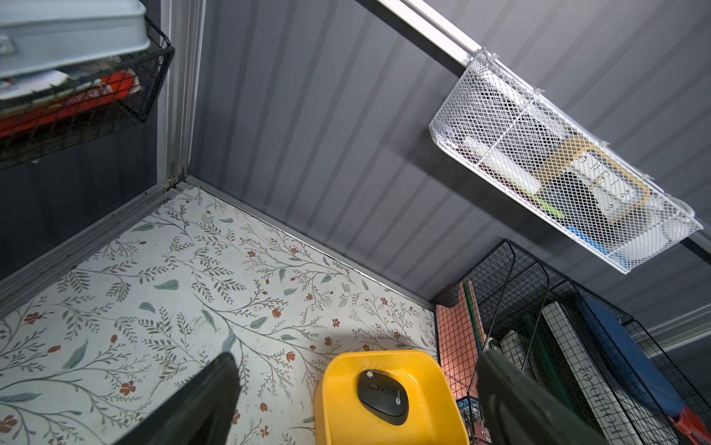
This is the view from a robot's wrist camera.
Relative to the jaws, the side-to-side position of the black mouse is 46 mm right.
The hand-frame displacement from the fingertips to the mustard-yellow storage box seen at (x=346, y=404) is 13 mm left, 335 mm down and 170 mm forward.
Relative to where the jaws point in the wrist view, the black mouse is 337 mm down.
